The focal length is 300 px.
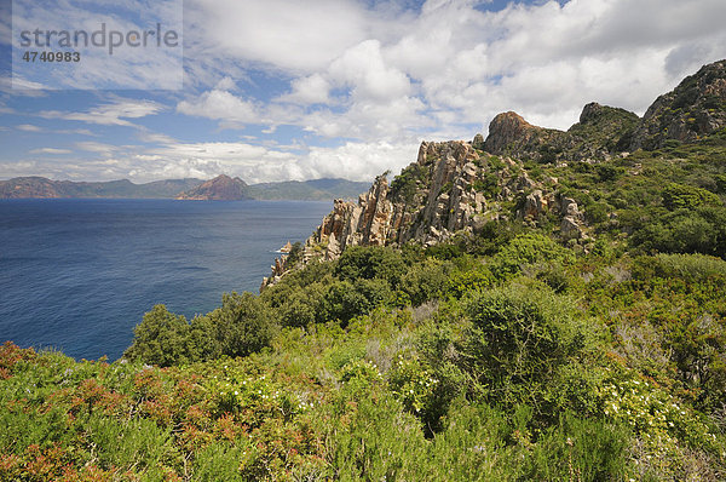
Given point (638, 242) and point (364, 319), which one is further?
point (638, 242)

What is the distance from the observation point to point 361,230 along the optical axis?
51.8 metres

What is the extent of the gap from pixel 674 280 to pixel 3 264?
324 ft

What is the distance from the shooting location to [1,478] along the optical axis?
10.7ft

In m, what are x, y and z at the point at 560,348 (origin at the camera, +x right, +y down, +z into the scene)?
(4.22, 2.29, 6.33)

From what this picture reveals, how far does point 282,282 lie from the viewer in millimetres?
36688

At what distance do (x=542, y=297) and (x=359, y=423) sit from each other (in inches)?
197

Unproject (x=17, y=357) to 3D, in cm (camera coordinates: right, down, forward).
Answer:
(-725, 245, 622)

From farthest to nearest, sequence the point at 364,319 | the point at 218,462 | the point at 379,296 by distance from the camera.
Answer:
1. the point at 379,296
2. the point at 364,319
3. the point at 218,462

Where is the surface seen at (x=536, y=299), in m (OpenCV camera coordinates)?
(4.03, 1.36, 6.88)

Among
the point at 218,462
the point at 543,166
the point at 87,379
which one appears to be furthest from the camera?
the point at 543,166

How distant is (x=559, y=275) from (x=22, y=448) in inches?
694

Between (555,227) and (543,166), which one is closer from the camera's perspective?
(555,227)

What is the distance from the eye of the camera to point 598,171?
37562 mm

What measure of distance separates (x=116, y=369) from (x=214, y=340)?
11811 millimetres

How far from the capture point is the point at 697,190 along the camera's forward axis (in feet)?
83.6

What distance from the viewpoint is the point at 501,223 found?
30547 mm

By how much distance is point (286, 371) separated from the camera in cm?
835

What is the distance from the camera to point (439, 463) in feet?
13.9

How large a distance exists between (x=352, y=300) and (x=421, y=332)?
1044 centimetres

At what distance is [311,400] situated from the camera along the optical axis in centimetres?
627

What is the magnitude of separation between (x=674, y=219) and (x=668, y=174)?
2004 cm

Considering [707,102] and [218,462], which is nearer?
[218,462]
